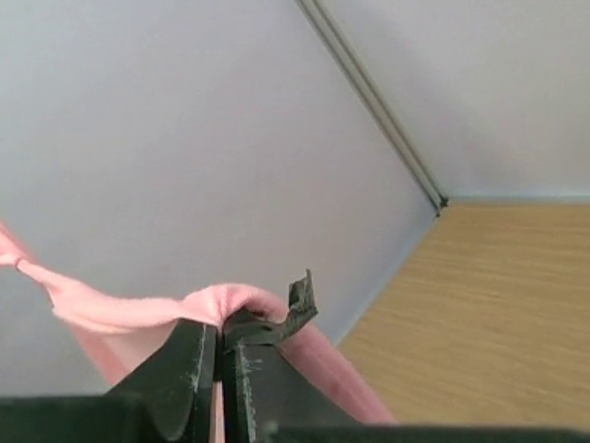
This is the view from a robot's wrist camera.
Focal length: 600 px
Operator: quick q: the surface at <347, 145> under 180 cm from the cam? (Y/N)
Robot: Y
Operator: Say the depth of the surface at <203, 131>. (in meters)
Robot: 1.002 m
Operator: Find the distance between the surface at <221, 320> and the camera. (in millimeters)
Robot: 124 mm
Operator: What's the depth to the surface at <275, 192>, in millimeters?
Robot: 1087 mm
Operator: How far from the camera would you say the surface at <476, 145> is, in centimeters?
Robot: 112.1 cm
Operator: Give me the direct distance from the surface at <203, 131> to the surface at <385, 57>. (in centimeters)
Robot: 36.0 cm
